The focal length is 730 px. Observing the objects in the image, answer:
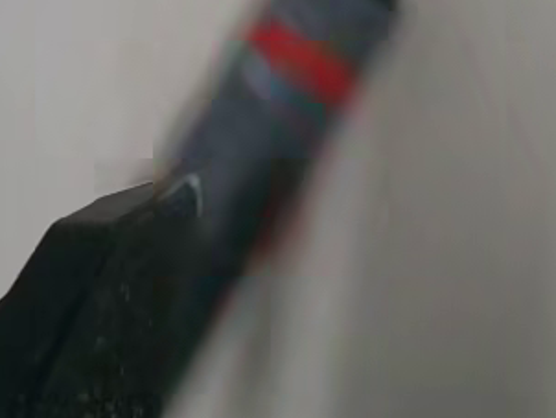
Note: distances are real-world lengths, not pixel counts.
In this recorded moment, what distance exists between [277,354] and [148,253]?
11.1cm

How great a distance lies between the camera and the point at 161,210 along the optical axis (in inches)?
3.52

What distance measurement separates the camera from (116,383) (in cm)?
7.8

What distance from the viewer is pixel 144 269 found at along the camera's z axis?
8.4cm

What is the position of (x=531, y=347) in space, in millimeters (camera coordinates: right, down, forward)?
(58, 32, 165)

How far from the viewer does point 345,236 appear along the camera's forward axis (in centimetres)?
19.1

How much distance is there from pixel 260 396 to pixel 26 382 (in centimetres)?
13.0

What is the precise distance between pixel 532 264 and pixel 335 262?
0.165 ft

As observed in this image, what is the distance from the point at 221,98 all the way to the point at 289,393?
0.246 ft

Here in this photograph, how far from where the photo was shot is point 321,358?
0.609 ft

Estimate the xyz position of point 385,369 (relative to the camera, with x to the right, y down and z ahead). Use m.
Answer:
(0.026, 0.039, 0.178)

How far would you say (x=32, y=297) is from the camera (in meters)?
0.07

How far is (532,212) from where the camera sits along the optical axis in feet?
0.56

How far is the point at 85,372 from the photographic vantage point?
0.234ft

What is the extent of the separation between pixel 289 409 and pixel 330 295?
29mm

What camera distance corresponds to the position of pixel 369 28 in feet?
0.59

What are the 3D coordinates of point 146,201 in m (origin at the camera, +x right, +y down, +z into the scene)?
(-0.015, -0.001, 0.088)
